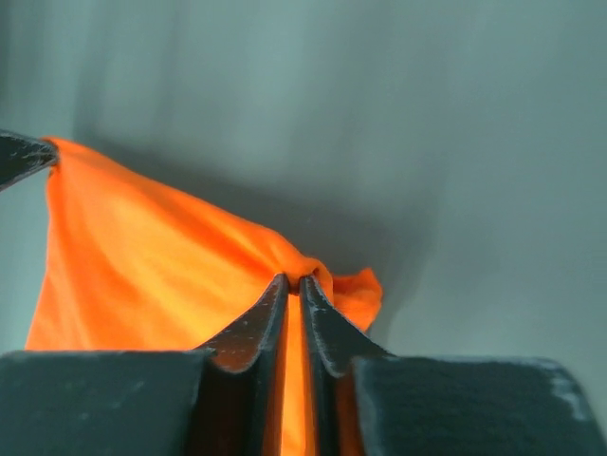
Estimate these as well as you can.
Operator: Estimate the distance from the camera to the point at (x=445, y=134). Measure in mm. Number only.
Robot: 172
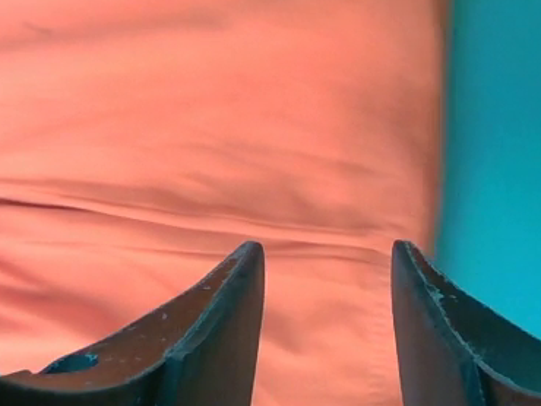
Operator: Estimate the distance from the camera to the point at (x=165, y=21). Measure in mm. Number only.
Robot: 218
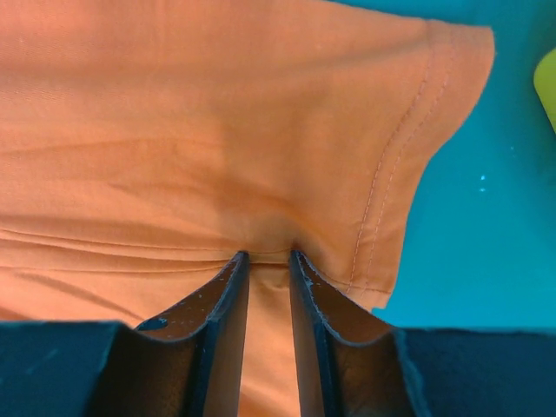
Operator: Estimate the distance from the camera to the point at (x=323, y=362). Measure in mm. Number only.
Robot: 64
